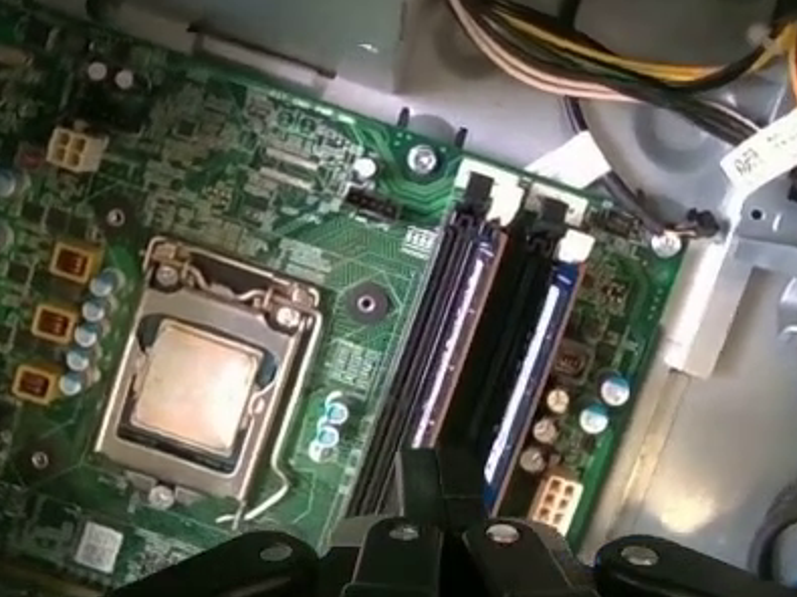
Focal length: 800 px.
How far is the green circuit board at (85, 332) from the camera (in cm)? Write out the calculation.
Physical size ≈ 15.5 cm
Edges: (13, 559), (174, 55)
Apparent size = √((174 − 13)² + (559 − 55)²) = 529 px
Distance = focal length × physical size ÷ apparent size = 800 × 15.5 ÷ 529 = 23.4 cm
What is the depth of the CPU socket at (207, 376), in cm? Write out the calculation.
Physical size ≈ 6.6 cm
Edges: (175, 482), (242, 263)
Apparent size = √((242 − 175)² + (482 − 263)²) = 229 px
Distance = focal length × physical size ÷ apparent size = 800 × 6.6 ÷ 229 = 23.1 cm
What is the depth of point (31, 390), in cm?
22.5
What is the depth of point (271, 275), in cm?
22.3
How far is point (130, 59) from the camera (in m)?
0.22
